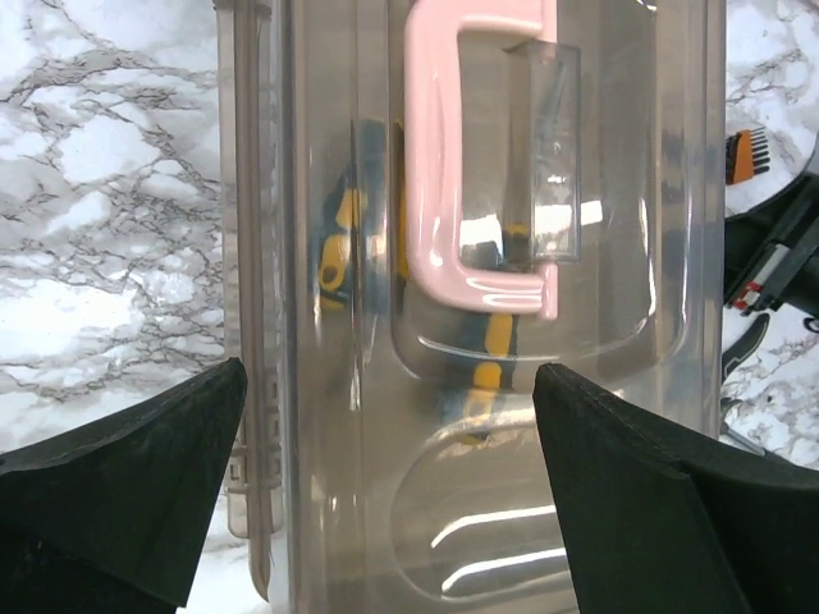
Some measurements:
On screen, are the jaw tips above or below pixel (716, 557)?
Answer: Above.
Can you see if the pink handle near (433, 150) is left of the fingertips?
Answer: No.
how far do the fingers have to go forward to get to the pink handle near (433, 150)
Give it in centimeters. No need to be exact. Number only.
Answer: 7
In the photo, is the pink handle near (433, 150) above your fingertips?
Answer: Yes.
